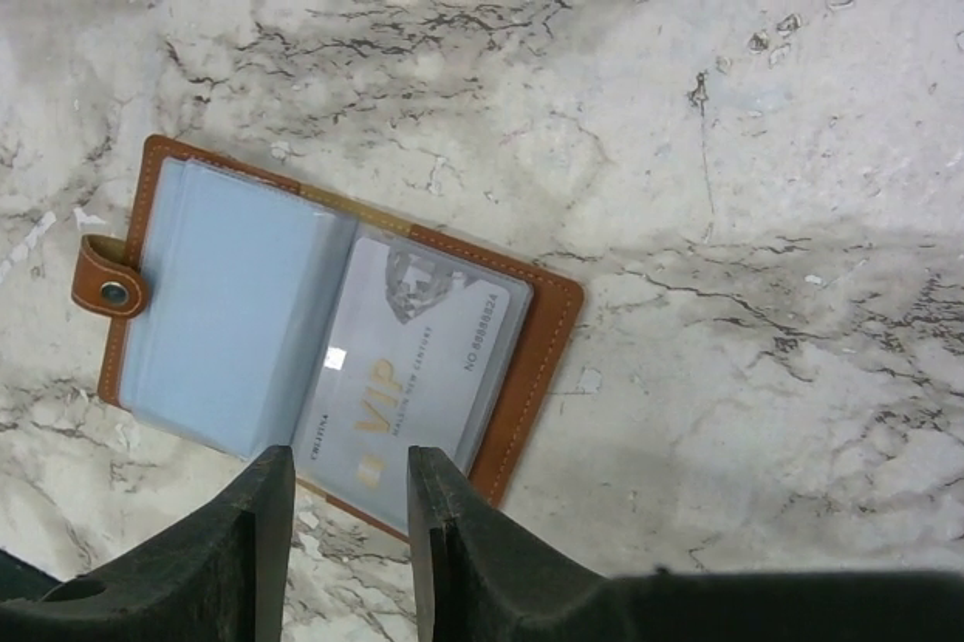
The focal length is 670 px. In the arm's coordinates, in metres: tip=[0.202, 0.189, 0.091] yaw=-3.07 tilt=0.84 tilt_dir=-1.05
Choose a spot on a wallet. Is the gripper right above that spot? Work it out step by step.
Wallet: pixel (325, 331)
Going straight down, the gripper lands at: (454, 404)
Error right in the picture ≈ -0.047 m
Error up in the picture ≈ 0.020 m
Picture right, in the arm's axes = (cos(yaw), sin(yaw)) = (cos(-3.07), sin(-3.07)) = (-0.997, -0.072)
Picture up, in the arm's axes = (-sin(yaw), cos(yaw)) = (0.072, -0.997)
Move = error right × picture right + error up × picture up = -0.047 × (-0.997, -0.072) + 0.020 × (0.072, -0.997) = (0.048, -0.017) m
Goal = tip + move = (0.202, 0.189) + (0.048, -0.017) = (0.250, 0.172) m
Distance to move = √(0.048² + (-0.017)²) = 0.051 m
Lined up (within 0.02 m)? 0.051 ≥ 0.02, so no
